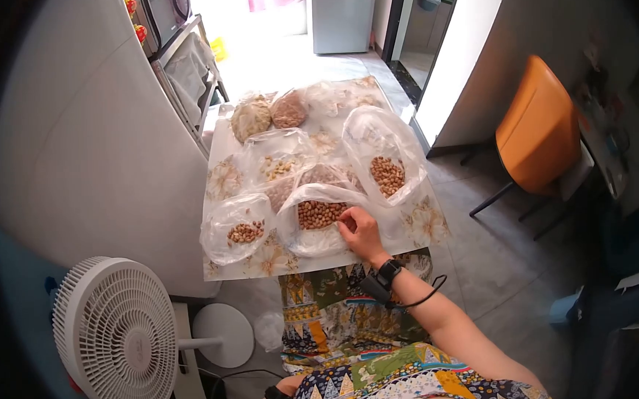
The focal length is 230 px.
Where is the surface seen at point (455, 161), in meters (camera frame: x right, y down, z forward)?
(0.854, -0.235, 1.223)

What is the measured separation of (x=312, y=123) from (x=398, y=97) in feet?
3.912

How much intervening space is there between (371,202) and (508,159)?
78.3cm

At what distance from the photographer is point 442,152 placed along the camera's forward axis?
117.4cm

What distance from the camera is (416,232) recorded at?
507 mm

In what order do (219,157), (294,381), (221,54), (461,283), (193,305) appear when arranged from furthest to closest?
(221,54)
(461,283)
(193,305)
(219,157)
(294,381)

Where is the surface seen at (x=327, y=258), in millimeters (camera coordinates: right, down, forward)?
(17, 131, 487)

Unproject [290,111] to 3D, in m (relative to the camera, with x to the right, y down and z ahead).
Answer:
(-0.090, -0.259, 0.635)

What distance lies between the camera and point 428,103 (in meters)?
1.075

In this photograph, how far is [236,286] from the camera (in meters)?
0.963

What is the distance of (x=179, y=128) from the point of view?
1.777 ft

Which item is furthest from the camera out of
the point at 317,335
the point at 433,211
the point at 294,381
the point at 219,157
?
the point at 219,157

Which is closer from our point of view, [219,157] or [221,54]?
[219,157]

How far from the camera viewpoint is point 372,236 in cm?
45.2

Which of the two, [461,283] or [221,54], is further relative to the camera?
[221,54]

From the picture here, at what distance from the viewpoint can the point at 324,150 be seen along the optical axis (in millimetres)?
609

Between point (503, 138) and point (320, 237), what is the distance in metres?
0.942

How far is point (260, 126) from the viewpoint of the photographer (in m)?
0.620

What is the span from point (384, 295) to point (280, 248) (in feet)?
0.810

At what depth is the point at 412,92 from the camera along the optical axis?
60.47 inches

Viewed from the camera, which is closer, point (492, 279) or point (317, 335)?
point (317, 335)

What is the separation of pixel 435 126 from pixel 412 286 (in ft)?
3.288

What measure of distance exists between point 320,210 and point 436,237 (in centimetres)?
29.3
